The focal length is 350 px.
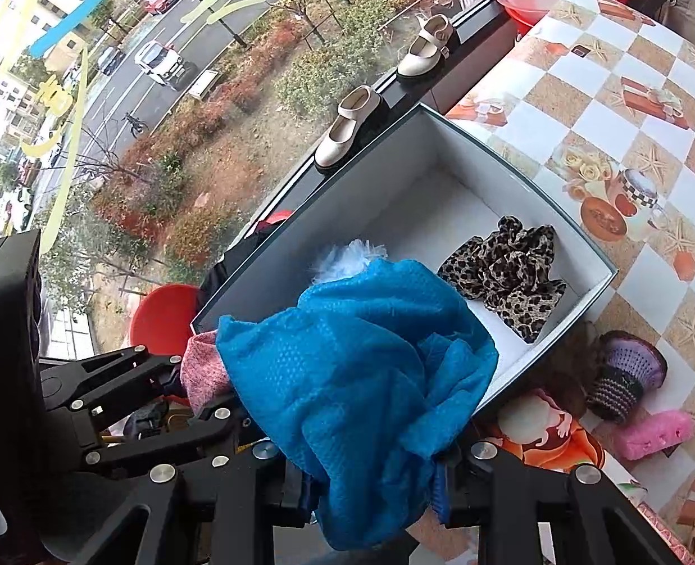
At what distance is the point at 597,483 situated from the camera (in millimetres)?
54

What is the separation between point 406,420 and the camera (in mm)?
81

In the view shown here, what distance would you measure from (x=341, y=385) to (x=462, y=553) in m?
0.307

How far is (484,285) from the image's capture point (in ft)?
0.853

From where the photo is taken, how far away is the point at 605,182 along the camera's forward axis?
10.59 inches

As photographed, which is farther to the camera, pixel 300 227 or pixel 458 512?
pixel 300 227

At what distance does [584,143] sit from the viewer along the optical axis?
28.5 cm

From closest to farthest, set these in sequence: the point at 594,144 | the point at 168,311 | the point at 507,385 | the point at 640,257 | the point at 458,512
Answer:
the point at 458,512
the point at 507,385
the point at 640,257
the point at 594,144
the point at 168,311

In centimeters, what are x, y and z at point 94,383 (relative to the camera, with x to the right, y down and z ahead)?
(-13.8, 5.2, 14.5)

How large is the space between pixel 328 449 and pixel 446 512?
31mm

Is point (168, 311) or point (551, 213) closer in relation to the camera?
point (551, 213)

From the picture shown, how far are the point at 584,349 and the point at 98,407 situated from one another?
14.10 inches

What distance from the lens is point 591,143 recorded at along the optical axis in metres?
0.281

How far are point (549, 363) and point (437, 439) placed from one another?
0.243 metres

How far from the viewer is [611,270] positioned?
0.585 feet

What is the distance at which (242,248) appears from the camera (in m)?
0.637

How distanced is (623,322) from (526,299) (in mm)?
117

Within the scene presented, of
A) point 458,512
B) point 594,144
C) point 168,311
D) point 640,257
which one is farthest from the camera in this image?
point 168,311

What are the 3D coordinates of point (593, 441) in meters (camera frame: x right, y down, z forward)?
(0.175, 0.115, 0.184)

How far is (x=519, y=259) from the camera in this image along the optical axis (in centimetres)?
22.7

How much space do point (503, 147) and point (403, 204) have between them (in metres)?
0.128

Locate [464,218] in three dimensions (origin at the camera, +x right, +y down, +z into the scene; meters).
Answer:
(0.113, -0.063, 0.320)
